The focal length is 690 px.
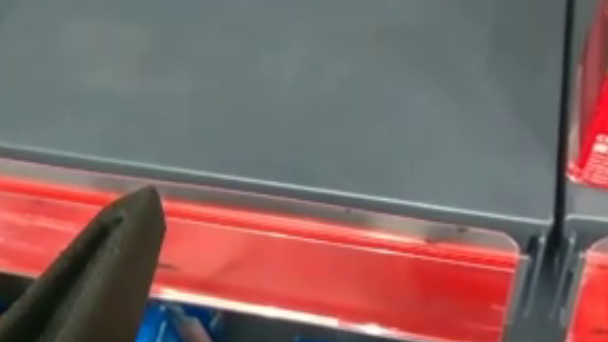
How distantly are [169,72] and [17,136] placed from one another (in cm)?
5.6

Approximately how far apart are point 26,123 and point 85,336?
18.1cm

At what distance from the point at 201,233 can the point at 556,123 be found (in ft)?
0.406

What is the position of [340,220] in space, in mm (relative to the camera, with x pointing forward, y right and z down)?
(218, 12, 16)

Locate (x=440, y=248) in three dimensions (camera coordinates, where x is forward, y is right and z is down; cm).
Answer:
(20.7, 4.2, 2.4)

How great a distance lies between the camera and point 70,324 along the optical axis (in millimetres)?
90

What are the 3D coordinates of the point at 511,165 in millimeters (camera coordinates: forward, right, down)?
(217, 67, -2)

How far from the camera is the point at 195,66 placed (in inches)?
10.27

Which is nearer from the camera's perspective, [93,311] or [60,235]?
[93,311]

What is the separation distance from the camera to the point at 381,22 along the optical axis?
0.263 meters

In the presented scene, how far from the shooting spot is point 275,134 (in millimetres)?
237

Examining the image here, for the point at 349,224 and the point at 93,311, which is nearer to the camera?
the point at 93,311

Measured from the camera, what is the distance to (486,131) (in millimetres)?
227

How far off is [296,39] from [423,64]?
1.91 inches

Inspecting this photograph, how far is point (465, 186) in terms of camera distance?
0.215 m

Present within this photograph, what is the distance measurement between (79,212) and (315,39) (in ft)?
0.339

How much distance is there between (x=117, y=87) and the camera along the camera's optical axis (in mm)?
260

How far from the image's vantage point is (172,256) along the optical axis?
0.789ft

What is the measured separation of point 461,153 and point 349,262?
0.168ft

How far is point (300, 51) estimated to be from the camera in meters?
0.259
